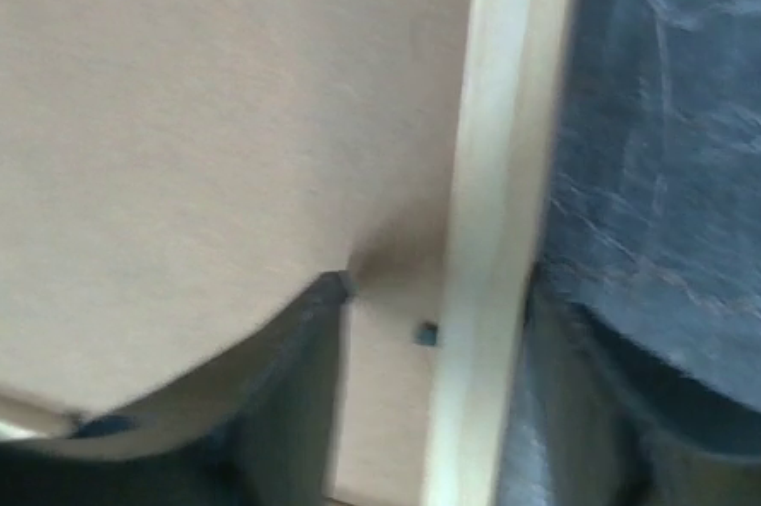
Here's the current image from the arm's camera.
gripper has to go right for the brown board located at (98,2)?
No
0.82 inches forward along the gripper axis — would that still leave it short of the brown board located at (98,2)?
Yes
